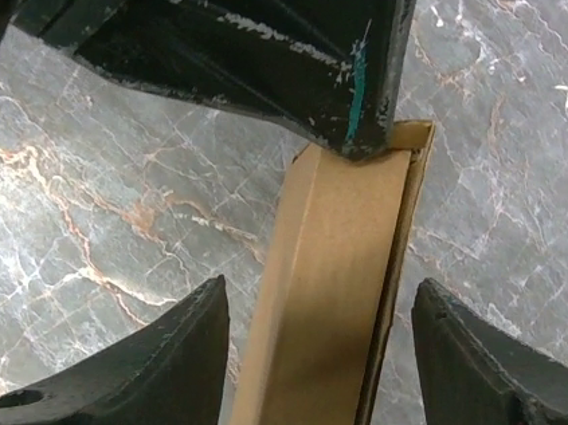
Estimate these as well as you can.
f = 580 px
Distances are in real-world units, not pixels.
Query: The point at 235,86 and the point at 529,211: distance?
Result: 0.182 m
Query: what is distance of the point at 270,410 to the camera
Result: 0.145 m
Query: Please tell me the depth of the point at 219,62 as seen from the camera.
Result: 0.116 m
